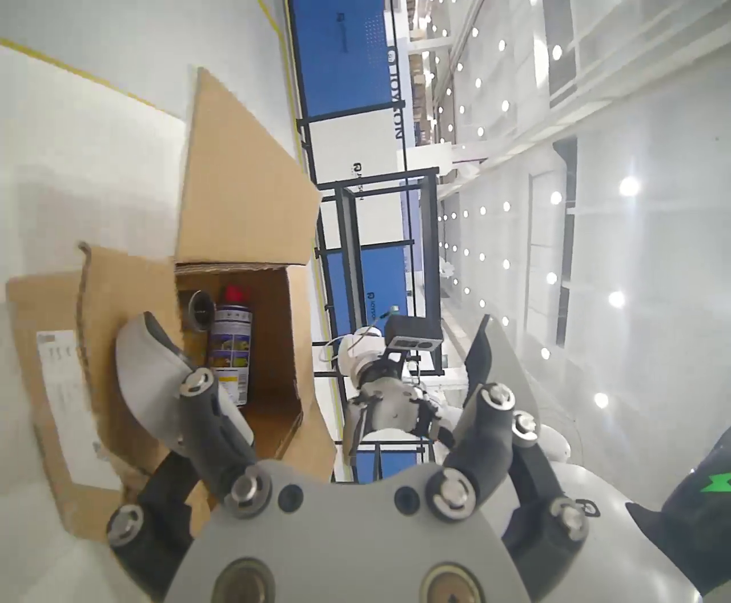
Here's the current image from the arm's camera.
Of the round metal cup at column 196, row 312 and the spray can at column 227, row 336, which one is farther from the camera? spray can
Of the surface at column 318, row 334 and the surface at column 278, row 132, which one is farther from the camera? surface at column 318, row 334
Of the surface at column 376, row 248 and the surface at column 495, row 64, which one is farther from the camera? surface at column 495, row 64
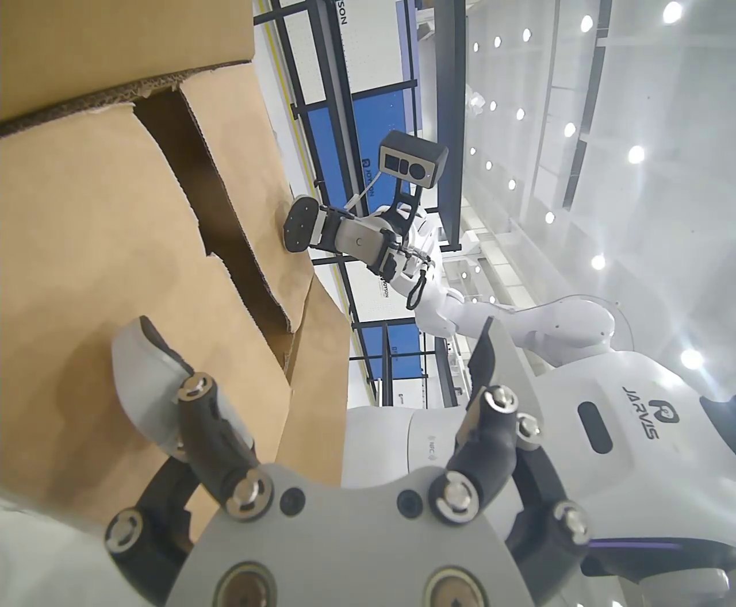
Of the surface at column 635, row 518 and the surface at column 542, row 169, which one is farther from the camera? surface at column 542, row 169
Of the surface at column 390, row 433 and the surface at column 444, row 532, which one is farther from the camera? surface at column 390, row 433
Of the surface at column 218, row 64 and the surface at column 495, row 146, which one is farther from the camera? surface at column 495, row 146
